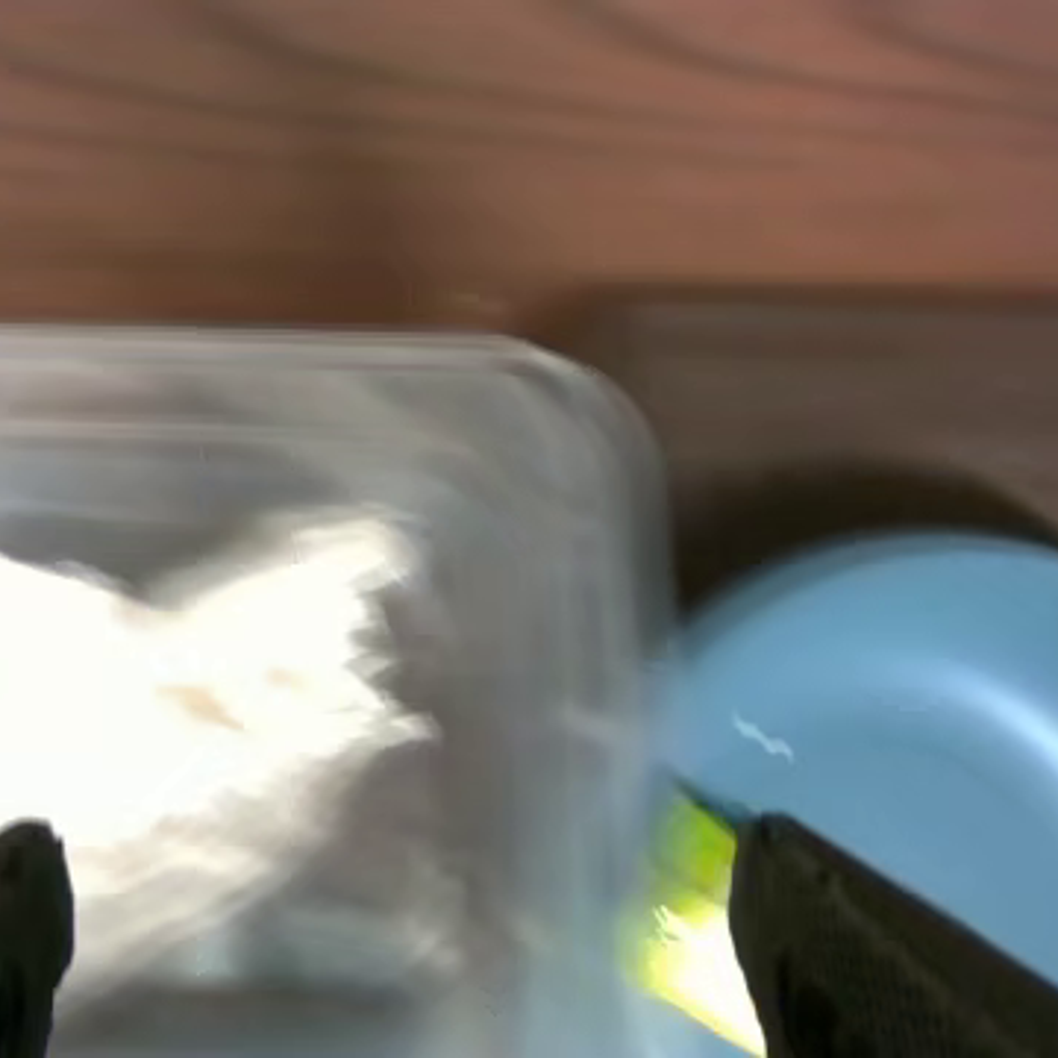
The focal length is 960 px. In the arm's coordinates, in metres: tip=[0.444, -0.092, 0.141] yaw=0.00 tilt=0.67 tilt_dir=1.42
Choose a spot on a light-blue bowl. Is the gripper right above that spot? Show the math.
Light-blue bowl: at (936, 692)
Spot straight below the gripper: (321, 788)
Offset right in the image ~ 0.157 m
Offset up in the image ~ 0.025 m
Image right, in the arm's axes = (cos(yaw), sin(yaw)) = (cos(0.00), sin(0.00)) = (1.000, 0.000)
Image up, in the arm's axes = (-sin(yaw), cos(yaw)) = (0.000, 1.000)
Move = offset right * image right + offset up * image up = 0.157 * (1.000, 0.000) + 0.025 * (0.000, 1.000) = (0.157, 0.025) m
New position = tip + move = (0.444, -0.092) + (0.157, 0.025) = (0.601, -0.067) m
Length of the move = sqrt(0.157**2 + 0.025**2) = 0.159 m
Lined up (within 0.02 m)? 0.159 >= 0.02, so no
